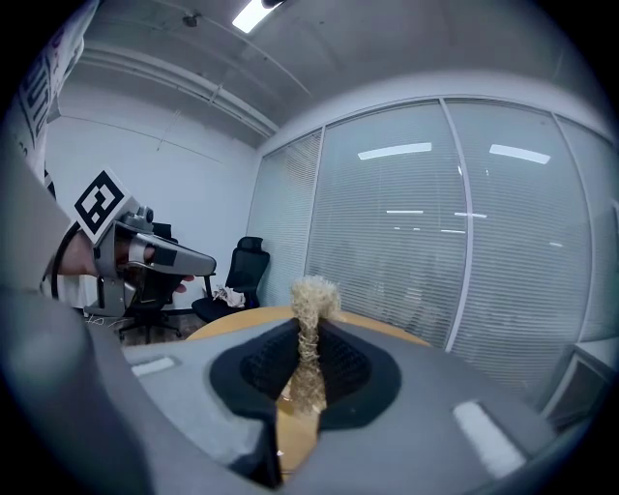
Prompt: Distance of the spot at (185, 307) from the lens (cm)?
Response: It's 149 cm away.

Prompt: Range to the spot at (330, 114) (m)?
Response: The spot at (330, 114) sits about 1.26 m away.

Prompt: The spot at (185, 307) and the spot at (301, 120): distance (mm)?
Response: Approximately 2879 mm.

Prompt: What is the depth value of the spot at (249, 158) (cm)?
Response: Looks like 202 cm.

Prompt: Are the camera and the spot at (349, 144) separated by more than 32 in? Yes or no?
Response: Yes

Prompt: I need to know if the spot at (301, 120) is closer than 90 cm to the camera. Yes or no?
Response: No

